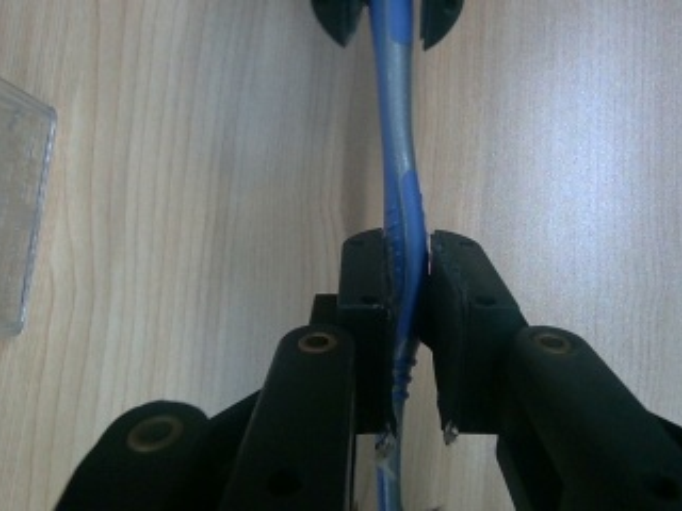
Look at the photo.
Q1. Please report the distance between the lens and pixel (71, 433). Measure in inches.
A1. 7.3 in

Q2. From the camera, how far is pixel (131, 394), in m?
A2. 0.182 m

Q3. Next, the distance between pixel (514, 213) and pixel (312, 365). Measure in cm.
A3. 11.7 cm

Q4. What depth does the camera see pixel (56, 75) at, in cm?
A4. 20.7 cm

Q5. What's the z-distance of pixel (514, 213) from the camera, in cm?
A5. 16.0 cm

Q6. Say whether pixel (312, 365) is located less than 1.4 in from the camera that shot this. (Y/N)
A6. N

